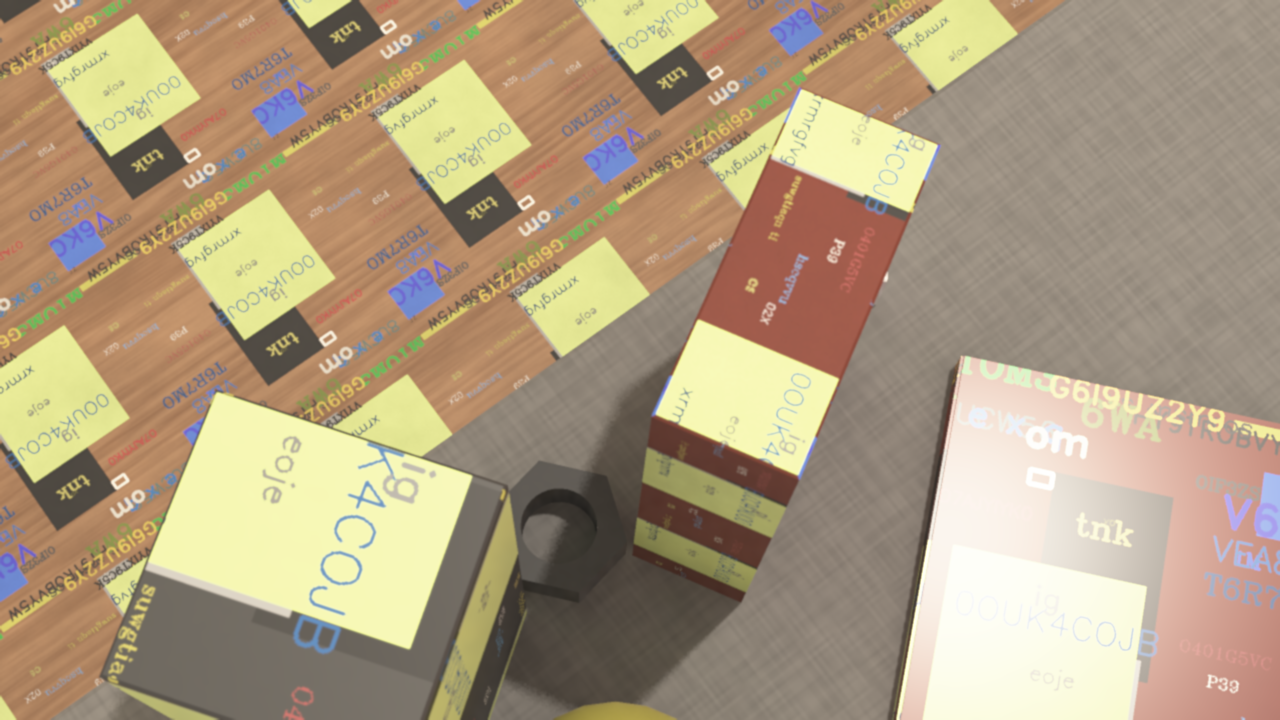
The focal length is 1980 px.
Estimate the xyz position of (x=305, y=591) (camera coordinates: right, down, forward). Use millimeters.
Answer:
(-77, 53, 454)

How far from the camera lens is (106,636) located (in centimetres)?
133.1

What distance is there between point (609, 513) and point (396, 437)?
76.5cm

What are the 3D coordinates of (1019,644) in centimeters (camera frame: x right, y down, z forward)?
(12.0, 9.0, 62.9)

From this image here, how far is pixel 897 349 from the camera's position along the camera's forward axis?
66.8 cm

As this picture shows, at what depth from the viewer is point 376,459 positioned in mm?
463

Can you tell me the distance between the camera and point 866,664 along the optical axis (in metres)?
0.637

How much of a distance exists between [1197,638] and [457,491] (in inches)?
11.17

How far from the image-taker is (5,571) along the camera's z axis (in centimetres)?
134.1

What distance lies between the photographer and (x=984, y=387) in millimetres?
652

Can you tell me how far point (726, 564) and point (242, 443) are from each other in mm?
183

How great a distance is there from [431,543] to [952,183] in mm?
295

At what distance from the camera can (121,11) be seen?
1462mm

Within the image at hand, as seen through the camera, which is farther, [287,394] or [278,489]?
[287,394]

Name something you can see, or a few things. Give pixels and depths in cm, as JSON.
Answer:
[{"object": "nut", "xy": [581, 495], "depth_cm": 62.9}]

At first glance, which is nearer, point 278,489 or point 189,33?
point 278,489

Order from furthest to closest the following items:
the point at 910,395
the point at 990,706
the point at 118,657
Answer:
the point at 910,395 > the point at 990,706 > the point at 118,657

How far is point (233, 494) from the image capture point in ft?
1.508
